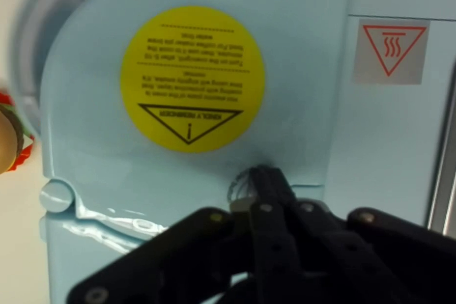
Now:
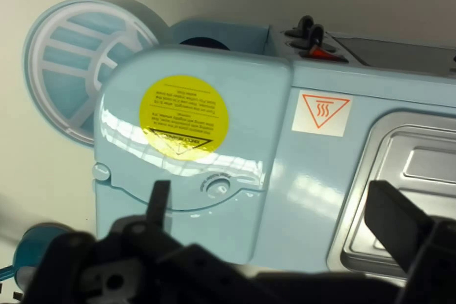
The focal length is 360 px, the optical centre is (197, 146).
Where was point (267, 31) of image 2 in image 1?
hidden
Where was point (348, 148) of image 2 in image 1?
[431, 101]
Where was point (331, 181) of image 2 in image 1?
[413, 156]
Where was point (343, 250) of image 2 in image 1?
hidden
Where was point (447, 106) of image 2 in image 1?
out of view
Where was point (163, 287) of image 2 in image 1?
on the gripper
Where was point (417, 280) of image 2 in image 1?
on the gripper
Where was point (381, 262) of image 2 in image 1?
out of view
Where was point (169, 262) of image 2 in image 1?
on the gripper
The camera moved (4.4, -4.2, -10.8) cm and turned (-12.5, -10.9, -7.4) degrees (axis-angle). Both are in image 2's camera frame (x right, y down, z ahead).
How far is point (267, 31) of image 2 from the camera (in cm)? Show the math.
Match in image 1: hidden, so can't triangulate
Depth ≈ 39.1 cm
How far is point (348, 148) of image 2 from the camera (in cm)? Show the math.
Match in image 1: (431, 101)
Lens distortion: small
Corrected for the turn = (431, 101) rotated by (12.5, 10.9, 7.4) degrees = (570, 46)
Shift in x = 570 − 348 = 222 px
Pixels from centre = 570 − 197 = 373 px
Depth = (focal length × move right − pixels from centre × move ahead) ÷ shift = (360 × 4.4 − 373 × (-10.8)) ÷ 222 = (1584 − (-4028.4)) ÷ 222 = 5612.4 ÷ 222 = 25.3 cm
